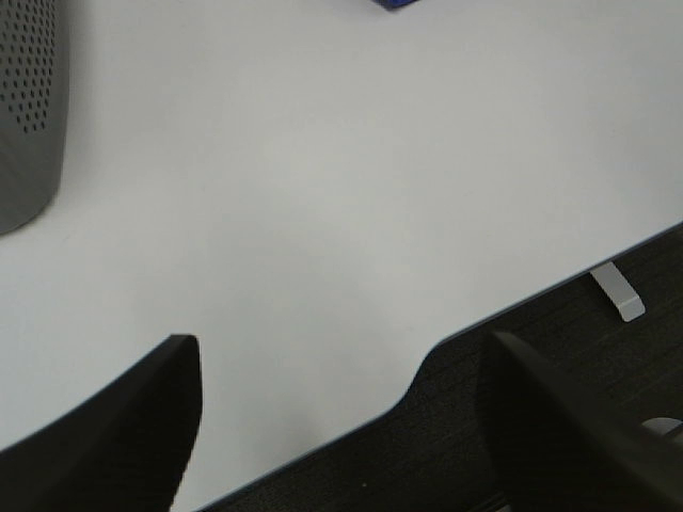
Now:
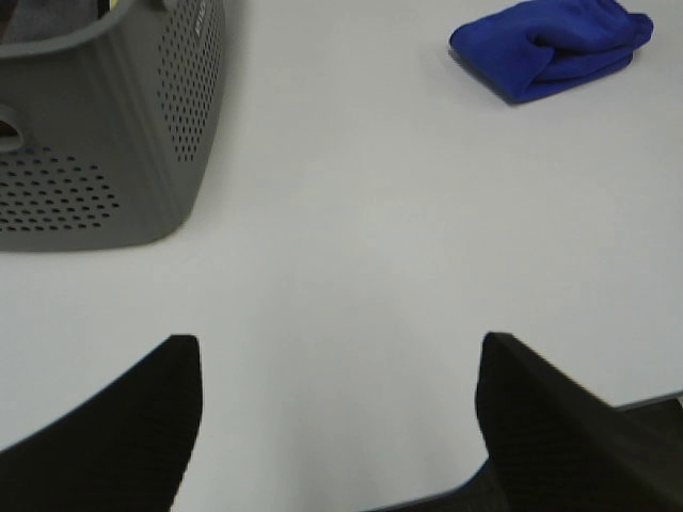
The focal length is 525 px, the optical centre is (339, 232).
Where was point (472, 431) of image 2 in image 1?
[395, 353]
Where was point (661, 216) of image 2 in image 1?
[544, 105]
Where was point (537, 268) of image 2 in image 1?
[435, 180]
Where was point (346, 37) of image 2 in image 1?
out of view
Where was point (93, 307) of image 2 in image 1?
out of view
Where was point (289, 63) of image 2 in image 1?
out of view
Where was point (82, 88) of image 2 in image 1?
out of view
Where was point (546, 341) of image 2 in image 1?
[453, 251]
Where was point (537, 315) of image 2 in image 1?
[441, 227]
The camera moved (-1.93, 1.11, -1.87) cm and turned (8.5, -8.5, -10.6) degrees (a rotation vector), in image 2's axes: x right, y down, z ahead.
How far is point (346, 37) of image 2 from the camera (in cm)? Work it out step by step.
In image 1: out of view, so can't triangulate
Depth by eye ≈ 59.6 cm
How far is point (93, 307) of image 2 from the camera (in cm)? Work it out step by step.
In image 1: out of view, so can't triangulate
Depth by eye ≈ 40.2 cm
